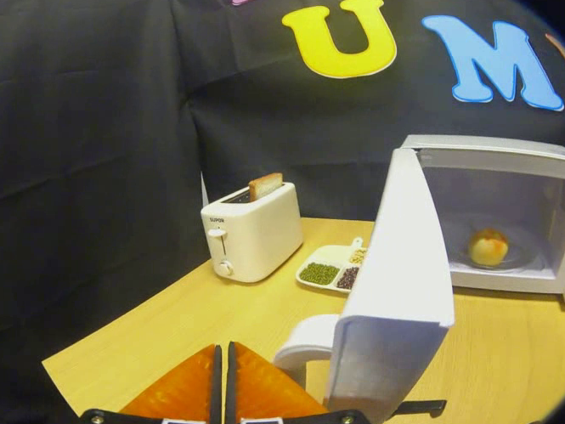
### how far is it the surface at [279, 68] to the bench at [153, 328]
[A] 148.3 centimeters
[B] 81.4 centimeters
[B]

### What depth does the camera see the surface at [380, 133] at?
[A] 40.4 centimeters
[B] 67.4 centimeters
[B]

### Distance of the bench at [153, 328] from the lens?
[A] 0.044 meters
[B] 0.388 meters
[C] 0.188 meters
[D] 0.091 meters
[B]

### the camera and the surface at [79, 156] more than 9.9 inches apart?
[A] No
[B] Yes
[B]

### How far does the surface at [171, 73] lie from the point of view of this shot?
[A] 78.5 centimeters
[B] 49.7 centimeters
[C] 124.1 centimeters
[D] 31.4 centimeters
[A]

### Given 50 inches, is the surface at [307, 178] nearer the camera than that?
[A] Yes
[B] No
[A]

